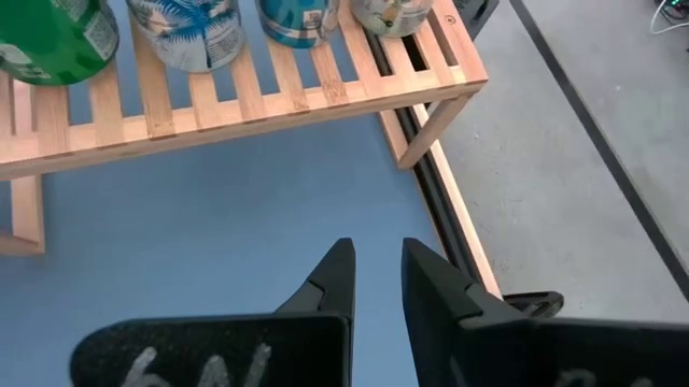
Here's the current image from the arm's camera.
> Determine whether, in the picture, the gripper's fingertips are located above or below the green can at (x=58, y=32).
Below.
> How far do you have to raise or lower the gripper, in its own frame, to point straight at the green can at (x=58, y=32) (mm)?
71 mm up.
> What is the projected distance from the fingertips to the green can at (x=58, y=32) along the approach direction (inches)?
Roughly 3.4 in.
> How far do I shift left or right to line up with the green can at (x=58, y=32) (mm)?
151 mm to the left.
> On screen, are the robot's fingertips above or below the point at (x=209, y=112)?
Below.
